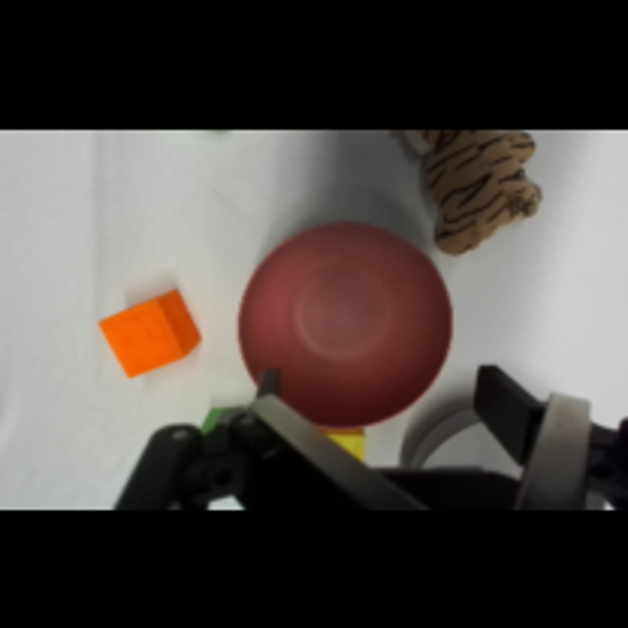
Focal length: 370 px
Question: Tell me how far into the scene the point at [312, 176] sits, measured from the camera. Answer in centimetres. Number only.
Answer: 32.8

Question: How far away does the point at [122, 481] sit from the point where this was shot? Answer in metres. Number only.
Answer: 0.393

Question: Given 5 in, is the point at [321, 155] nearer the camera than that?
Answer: Nope.

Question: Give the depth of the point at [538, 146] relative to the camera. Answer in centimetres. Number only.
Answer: 32.5

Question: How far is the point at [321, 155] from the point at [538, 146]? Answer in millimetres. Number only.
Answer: 188

